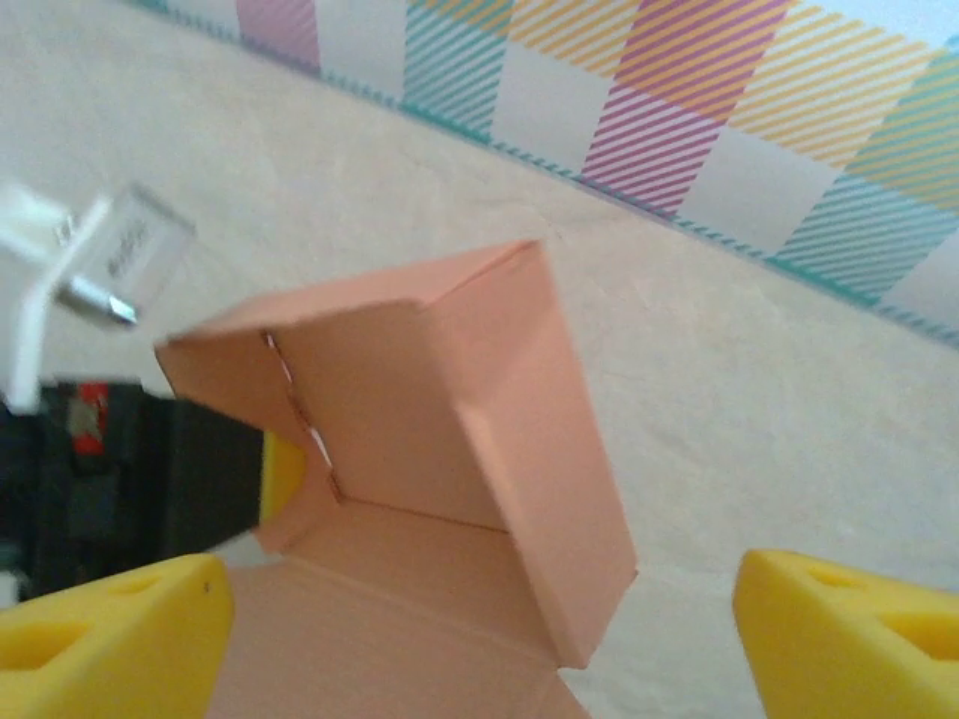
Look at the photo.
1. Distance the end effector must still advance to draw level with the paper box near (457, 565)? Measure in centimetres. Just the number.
7.9
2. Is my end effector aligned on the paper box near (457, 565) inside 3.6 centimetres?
No.
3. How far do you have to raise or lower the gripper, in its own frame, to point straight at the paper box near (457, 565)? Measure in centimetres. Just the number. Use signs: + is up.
-7.6
